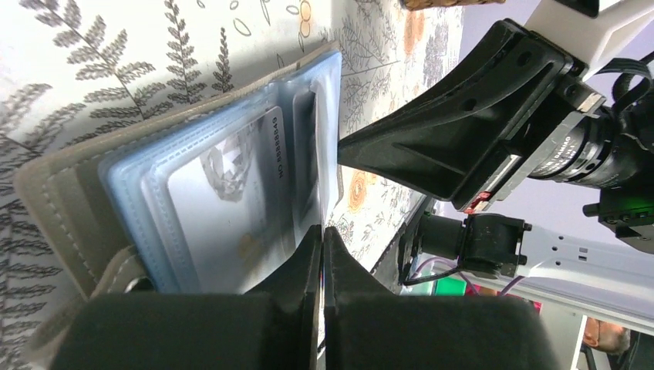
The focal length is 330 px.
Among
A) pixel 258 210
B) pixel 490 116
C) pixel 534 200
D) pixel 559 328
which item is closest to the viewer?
pixel 258 210

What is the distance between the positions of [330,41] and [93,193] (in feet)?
0.490

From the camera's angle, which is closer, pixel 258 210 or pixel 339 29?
pixel 258 210

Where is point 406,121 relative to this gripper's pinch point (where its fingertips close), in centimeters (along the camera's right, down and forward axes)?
(4.8, -5.8, 4.4)

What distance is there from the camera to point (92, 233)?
0.254ft

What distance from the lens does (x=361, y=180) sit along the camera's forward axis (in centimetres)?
27.4

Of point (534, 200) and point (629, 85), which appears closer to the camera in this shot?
point (629, 85)

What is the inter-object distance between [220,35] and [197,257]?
0.078 meters

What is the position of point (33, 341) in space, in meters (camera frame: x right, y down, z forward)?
(-0.073, 0.038, 0.081)

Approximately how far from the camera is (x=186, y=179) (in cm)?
8.6

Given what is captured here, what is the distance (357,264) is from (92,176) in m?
0.071

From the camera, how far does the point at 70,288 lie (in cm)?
8.8

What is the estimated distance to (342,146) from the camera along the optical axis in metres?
0.201

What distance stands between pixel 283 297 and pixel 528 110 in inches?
6.65

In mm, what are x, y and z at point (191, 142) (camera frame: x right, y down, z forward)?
(-36, -12, 87)

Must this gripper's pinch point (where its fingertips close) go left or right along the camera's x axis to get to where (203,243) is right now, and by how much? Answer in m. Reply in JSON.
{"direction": "left", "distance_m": 0.035}

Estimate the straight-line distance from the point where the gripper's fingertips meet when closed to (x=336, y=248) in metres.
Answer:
0.040

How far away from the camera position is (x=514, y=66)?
0.169m

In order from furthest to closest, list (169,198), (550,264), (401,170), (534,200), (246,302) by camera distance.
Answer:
(534,200) > (550,264) > (401,170) > (169,198) > (246,302)

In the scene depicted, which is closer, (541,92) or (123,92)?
(123,92)

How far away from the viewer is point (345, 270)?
0.298 ft

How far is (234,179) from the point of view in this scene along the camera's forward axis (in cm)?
10.7

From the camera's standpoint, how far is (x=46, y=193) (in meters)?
0.072

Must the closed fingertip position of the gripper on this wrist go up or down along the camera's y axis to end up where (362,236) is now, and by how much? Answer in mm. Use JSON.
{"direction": "down", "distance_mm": 25}

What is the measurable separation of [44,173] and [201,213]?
36 millimetres

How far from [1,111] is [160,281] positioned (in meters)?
0.050

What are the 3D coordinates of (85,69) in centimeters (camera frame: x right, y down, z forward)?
(-6.1, -3.0, 8.1)
